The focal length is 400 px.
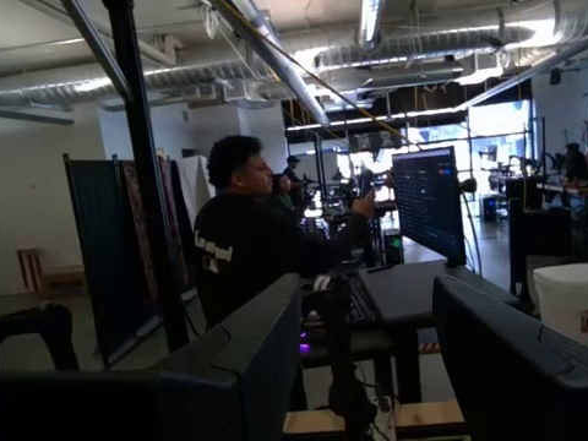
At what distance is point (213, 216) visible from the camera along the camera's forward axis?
4.691ft

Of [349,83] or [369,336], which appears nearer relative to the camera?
[369,336]

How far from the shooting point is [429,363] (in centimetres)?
272.2

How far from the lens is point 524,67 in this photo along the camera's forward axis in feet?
16.461

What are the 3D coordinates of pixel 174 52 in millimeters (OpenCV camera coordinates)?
(-1340, -1910, 4679)

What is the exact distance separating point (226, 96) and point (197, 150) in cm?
87.1

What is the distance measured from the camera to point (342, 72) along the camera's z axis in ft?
17.740

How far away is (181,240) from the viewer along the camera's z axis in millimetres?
4569

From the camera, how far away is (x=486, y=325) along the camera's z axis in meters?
0.073

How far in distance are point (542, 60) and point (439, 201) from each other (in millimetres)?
4798

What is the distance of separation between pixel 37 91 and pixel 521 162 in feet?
19.401

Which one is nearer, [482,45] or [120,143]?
[482,45]

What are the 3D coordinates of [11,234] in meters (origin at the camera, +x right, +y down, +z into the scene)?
(-3.486, 0.176, 5.289)

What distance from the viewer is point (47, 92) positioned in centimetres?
479.9

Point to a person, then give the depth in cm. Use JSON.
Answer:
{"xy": [249, 239], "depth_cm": 136.5}

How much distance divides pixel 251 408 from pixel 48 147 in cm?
600.8

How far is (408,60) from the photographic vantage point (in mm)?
4853

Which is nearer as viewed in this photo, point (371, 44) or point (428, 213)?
point (428, 213)
